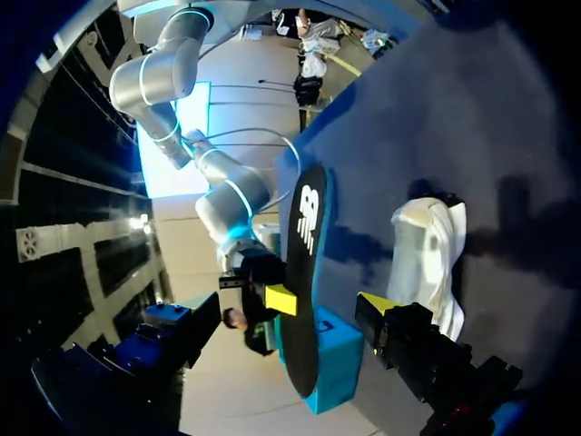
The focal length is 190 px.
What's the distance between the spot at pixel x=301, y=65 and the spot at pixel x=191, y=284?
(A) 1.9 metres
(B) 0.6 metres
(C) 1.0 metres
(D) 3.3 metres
D
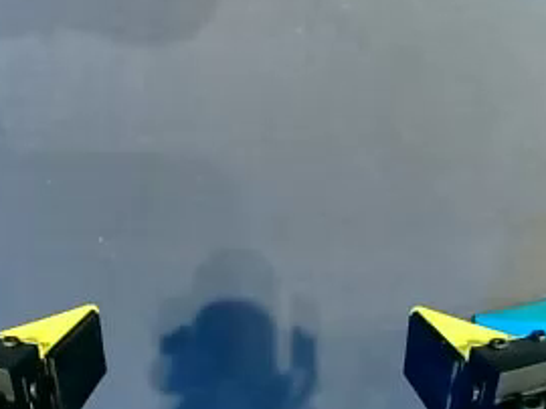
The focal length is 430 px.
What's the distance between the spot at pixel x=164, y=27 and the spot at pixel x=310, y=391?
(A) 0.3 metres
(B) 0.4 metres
B
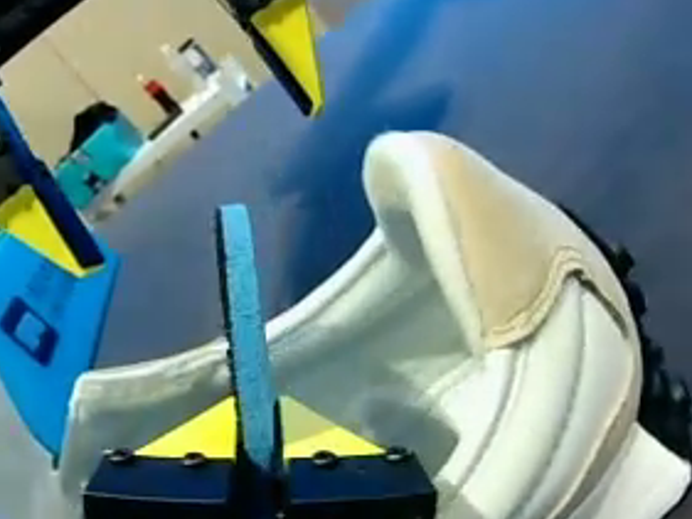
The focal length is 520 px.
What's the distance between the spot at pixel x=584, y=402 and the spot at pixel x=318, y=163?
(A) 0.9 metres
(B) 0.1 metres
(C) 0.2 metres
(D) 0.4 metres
D
